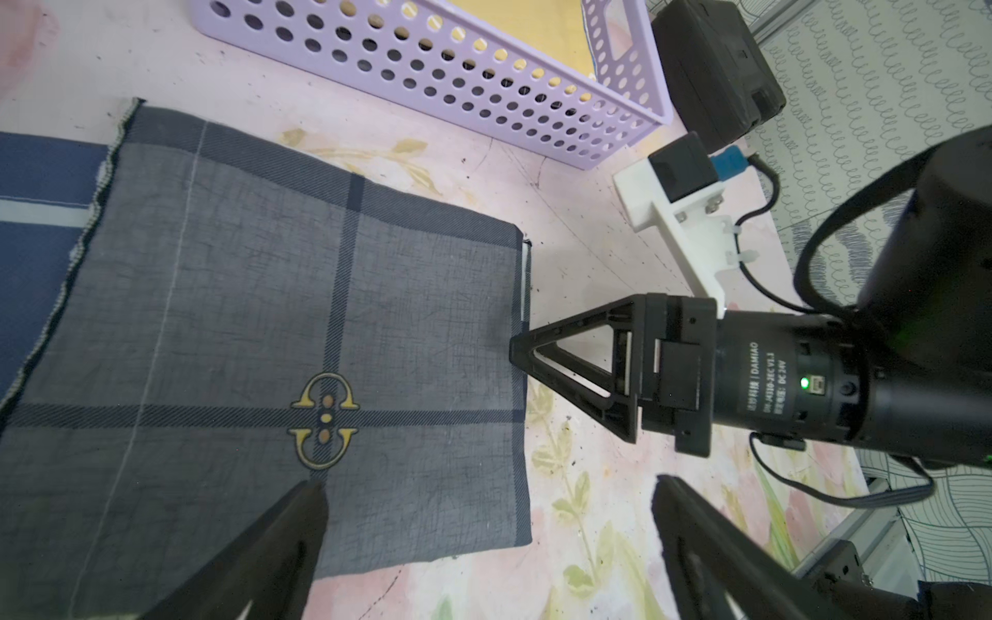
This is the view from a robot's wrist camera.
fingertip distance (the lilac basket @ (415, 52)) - 228 millimetres
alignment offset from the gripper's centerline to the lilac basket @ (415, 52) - 46 millimetres to the left and 119 millimetres up
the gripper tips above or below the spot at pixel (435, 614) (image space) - above
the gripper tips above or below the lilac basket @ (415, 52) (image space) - below
